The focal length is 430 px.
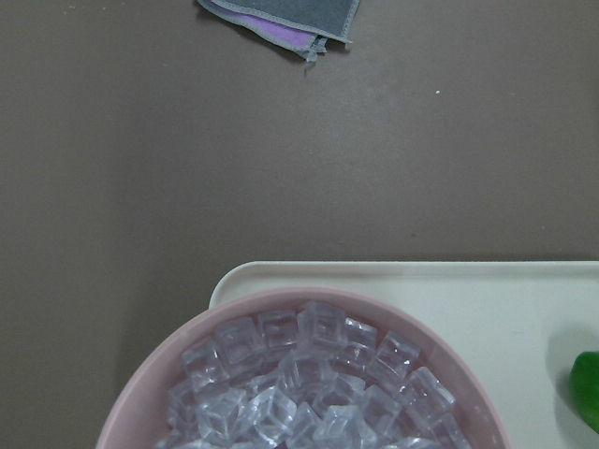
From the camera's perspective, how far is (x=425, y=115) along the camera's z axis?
353mm

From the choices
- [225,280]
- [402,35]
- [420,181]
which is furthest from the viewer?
[402,35]

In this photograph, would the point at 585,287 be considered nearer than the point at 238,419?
No

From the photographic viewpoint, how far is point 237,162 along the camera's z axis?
34.2 cm

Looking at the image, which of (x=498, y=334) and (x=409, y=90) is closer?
(x=498, y=334)

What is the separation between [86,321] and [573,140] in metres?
0.401

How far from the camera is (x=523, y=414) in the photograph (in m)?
0.298

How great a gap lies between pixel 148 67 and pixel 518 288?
13.40 inches

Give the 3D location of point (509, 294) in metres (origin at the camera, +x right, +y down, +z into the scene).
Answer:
(0.154, 0.052, 0.318)

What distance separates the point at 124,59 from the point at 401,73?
0.757ft

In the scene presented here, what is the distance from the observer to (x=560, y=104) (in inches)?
14.05

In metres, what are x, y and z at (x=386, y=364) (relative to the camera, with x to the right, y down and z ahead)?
(0.047, 0.078, 0.240)

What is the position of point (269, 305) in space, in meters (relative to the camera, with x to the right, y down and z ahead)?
(-0.017, 0.044, 0.233)

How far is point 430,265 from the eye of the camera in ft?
1.046

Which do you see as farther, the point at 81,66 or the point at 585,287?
the point at 81,66

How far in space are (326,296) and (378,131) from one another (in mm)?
171

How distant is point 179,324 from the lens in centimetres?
31.3

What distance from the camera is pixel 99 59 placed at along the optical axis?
36.1 cm

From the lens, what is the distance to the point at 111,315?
0.313 m

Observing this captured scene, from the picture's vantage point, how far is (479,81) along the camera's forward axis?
361 millimetres

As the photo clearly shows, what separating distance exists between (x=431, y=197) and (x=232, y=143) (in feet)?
0.534

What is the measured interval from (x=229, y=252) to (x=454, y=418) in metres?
0.185

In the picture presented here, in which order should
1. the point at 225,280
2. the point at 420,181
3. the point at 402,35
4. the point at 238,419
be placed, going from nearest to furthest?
the point at 238,419 < the point at 225,280 < the point at 420,181 < the point at 402,35
